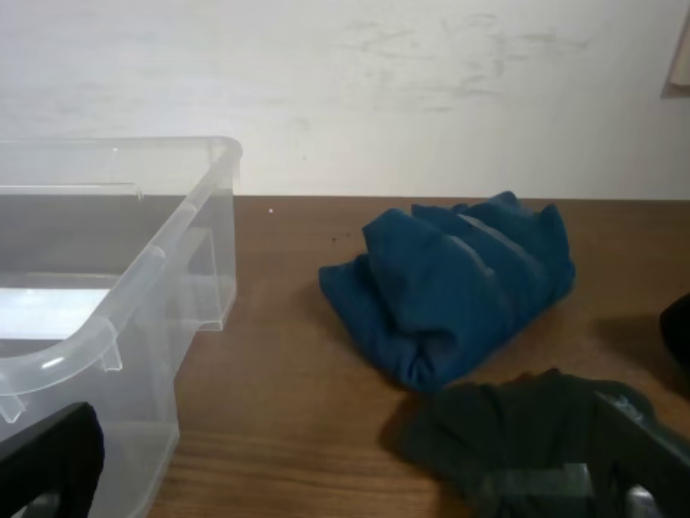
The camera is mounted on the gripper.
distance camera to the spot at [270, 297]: 42.3 centimetres
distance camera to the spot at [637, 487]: 7.7 centimetres
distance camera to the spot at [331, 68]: 54.2 centimetres
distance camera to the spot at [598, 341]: 37.2 centimetres
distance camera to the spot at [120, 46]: 54.1 centimetres
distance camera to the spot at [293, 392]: 32.4 centimetres
